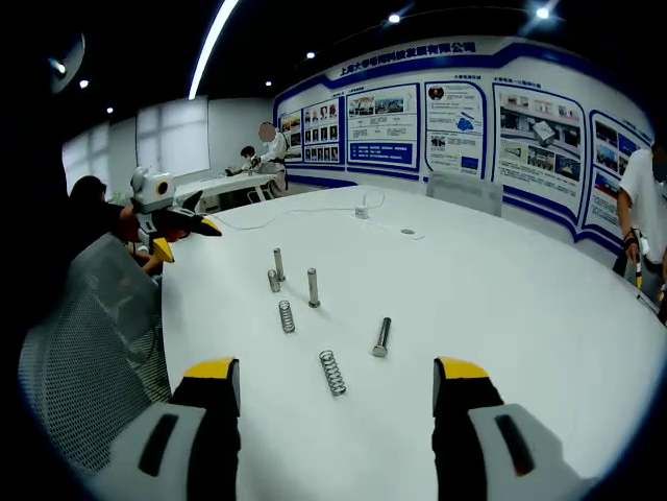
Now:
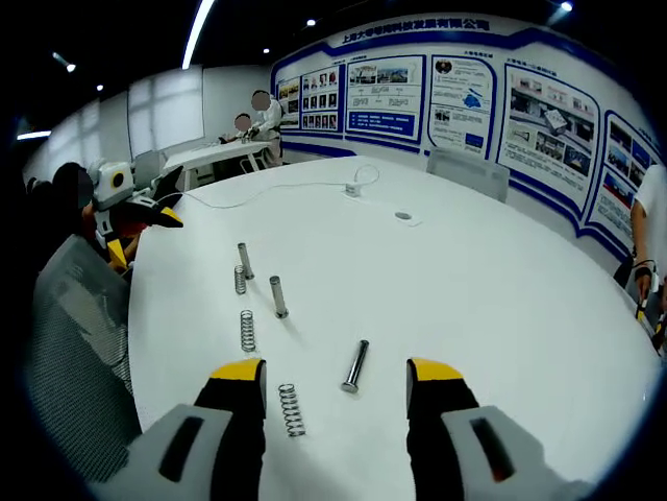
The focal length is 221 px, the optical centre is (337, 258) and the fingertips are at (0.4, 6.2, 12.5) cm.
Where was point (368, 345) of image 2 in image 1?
[390, 322]
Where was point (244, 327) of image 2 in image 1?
[283, 313]
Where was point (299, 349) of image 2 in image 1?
[334, 328]
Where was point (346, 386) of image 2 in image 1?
[377, 350]
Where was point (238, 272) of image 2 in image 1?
[271, 276]
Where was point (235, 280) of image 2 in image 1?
[269, 281]
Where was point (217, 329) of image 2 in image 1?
[257, 318]
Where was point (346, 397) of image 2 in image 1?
[377, 360]
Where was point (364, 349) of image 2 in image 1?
[388, 324]
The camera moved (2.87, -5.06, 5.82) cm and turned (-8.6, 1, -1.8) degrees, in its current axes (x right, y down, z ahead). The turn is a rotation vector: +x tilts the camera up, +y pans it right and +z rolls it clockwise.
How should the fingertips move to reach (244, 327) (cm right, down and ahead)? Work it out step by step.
In image 1: (283, 313)
Lens distortion: too large to triangulate
Depth by eye ≈ 23.7 cm
Right of the camera ≈ -11.0 cm
Down from the camera ≈ 8.1 cm
From the fingertips = (right, down, depth) - fingertips = (-11.0, 8.1, 23.7) - (0.4, 6.2, 12.5) = (-11.4, 1.9, 11.2) cm
Between the fingers? no
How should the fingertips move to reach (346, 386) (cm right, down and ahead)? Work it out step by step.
In image 1: (377, 350)
Lens distortion: too large to triangulate
Depth by eye ≈ 18.0 cm
Right of the camera ≈ 0.9 cm
Down from the camera ≈ 11.8 cm
From the fingertips = (right, down, depth) - fingertips = (0.9, 11.8, 18.0) - (0.4, 6.2, 12.5) = (0.5, 5.6, 5.5) cm
Between the fingers? no
